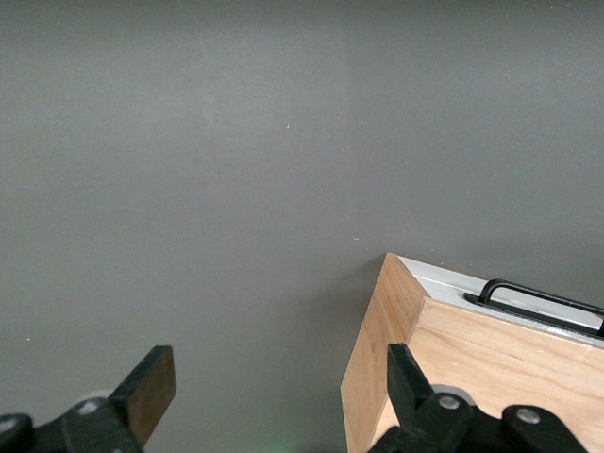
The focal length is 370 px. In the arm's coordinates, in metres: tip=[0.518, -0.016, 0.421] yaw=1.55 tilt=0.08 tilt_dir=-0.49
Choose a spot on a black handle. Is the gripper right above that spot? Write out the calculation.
Black handle: pixel (483, 299)
Spot straight below the gripper: (307, 227)
Offset right in the picture ≈ 0.214 m
Offset up in the picture ≈ -0.067 m
Picture right, in the arm's axes = (cos(yaw), sin(yaw)) = (cos(1.55), sin(1.55)) = (0.021, 1.000)
Picture up, in the arm's axes = (-sin(yaw), cos(yaw)) = (-1.000, 0.021)
Move = offset right · picture right + offset up · picture up = 0.214 · (0.021, 1.000) + (-0.067) · (-1.000, 0.021) = (0.071, 0.213) m
New position = tip + move = (0.518, -0.016) + (0.071, 0.213) = (0.589, 0.197) m
Length of the move = √(0.071² + 0.213²) = 0.225 m
Lined up (within 0.02 m)? 0.225 ≥ 0.02, so no
